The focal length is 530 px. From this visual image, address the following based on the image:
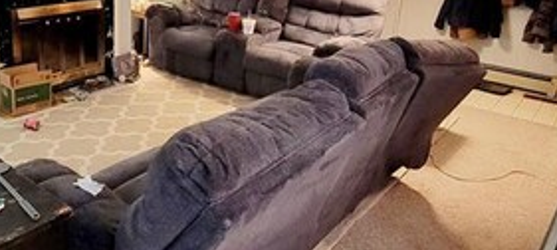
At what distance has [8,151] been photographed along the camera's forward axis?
125 inches

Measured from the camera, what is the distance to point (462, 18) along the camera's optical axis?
539 centimetres

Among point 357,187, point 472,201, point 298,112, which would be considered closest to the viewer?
point 298,112

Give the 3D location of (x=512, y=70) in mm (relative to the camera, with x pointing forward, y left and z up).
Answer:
(5543, -2207, 557)

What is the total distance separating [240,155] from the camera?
1411mm

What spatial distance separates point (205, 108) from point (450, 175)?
5.89 feet

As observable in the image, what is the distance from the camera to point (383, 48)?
90.9 inches

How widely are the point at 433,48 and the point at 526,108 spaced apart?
2.74 m

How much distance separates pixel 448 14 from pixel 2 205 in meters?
4.89

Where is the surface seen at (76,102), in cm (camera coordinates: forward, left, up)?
(400, 159, 17)

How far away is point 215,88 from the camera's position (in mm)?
4654

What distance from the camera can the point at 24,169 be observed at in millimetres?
1942

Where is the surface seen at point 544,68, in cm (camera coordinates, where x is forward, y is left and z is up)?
(542, -243, 56)

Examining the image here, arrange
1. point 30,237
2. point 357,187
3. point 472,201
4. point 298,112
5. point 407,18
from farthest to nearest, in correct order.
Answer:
point 407,18, point 472,201, point 357,187, point 298,112, point 30,237

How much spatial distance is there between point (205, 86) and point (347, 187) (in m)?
2.45

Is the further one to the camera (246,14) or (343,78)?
(246,14)

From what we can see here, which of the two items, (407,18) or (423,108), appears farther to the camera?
(407,18)

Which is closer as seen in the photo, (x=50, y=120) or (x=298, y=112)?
(x=298, y=112)

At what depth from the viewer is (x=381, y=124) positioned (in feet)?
7.74

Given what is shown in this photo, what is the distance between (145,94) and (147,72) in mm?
615

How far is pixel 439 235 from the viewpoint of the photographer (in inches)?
114

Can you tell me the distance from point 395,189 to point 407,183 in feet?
0.40

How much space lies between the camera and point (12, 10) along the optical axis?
3558 mm
